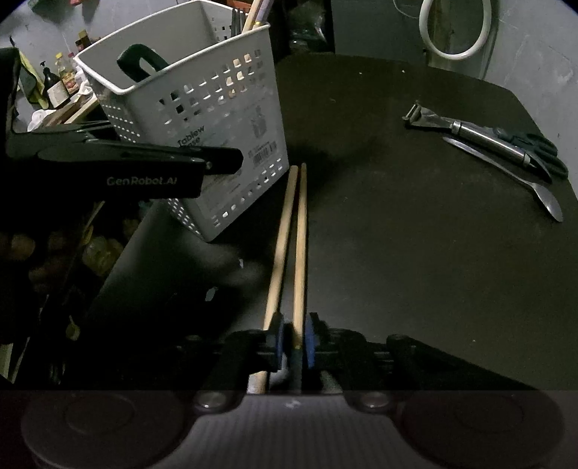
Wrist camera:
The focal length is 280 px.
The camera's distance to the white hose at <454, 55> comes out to 49.4 cm.
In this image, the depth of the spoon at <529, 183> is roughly 21.4 cm.
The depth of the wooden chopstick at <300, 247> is 20.8 cm.
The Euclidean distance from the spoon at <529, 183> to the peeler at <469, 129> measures 9.4 cm.
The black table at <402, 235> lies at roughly 20.5 cm from the camera.
